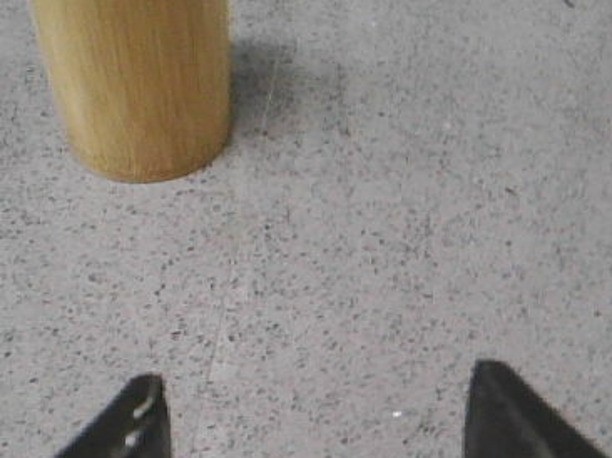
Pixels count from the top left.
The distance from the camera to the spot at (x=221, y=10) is 13.5 inches.
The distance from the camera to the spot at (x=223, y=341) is 12.7 inches.
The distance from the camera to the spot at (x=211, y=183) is 15.0 inches.
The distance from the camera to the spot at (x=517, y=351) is 12.8 inches.
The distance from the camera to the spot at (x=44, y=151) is 15.3 inches.
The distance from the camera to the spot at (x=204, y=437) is 11.6 inches.
